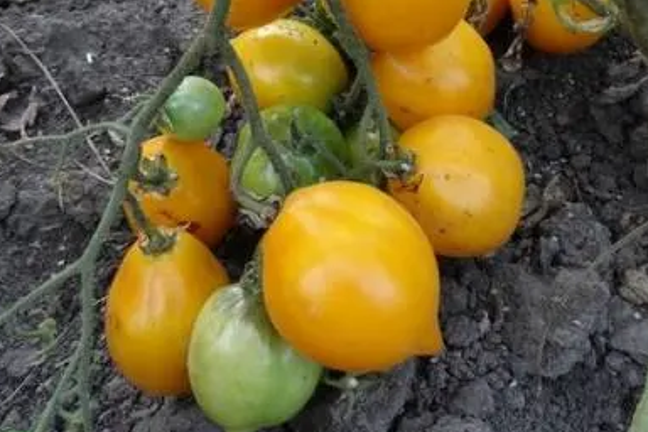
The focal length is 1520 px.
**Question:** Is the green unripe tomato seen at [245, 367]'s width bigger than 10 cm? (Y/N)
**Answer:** N

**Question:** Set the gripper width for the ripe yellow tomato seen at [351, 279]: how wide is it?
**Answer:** Around 5.9 cm

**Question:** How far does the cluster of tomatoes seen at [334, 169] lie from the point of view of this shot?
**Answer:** Around 58.5 cm

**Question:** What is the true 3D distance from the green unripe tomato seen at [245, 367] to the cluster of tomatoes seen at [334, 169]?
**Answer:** Around 9.3 cm

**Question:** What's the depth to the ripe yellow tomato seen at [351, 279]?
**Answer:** Around 50.7 cm

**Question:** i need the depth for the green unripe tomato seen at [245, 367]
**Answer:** Around 52.5 cm

